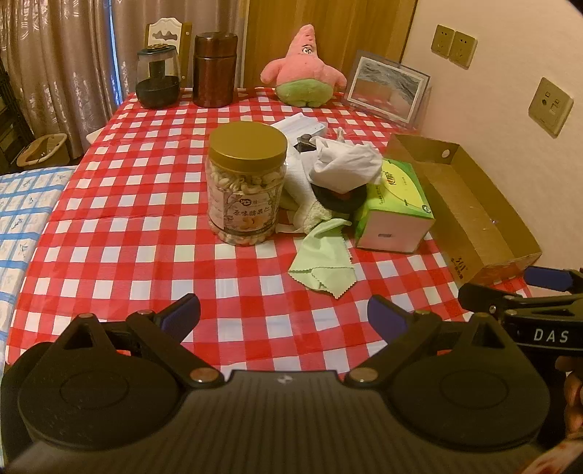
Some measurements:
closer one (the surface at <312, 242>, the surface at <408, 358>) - the surface at <408, 358>
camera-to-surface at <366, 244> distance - 37.0 cm
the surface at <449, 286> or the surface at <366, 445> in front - the surface at <366, 445>
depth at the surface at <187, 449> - 3.5 cm
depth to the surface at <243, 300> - 31.3 cm
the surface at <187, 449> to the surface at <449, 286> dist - 41.4 cm
